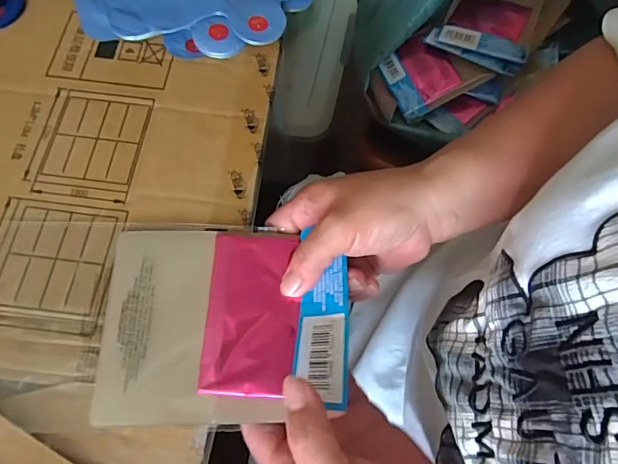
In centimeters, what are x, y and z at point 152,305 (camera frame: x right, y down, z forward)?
(-9.4, 4.3, 29.1)

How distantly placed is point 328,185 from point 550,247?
5.44 inches

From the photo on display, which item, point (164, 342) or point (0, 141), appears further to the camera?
point (0, 141)

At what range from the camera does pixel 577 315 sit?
0.592ft

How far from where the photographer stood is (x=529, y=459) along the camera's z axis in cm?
19.3

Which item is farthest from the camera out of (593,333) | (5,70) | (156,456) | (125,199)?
(5,70)

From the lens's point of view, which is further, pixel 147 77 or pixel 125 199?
pixel 147 77

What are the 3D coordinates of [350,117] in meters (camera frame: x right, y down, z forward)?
(0.112, -0.314, 1.281)

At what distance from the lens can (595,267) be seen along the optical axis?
17.5cm

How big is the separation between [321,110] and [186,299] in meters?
0.595

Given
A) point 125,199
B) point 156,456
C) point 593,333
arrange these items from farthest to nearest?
point 125,199
point 156,456
point 593,333

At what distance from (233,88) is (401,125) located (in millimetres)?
325

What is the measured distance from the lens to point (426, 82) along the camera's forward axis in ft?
2.134

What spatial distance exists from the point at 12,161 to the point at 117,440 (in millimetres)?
200

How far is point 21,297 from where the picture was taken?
11.76 inches

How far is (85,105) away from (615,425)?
1.178 ft

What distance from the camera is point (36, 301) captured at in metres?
0.298

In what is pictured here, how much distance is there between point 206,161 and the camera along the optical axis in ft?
1.093

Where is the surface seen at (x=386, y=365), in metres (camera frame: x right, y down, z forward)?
(0.060, 0.102, 0.378)

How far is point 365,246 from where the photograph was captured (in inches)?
11.10

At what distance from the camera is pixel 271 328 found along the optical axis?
28.7 centimetres

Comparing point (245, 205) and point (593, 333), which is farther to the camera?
point (245, 205)

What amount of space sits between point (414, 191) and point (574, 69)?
0.486ft
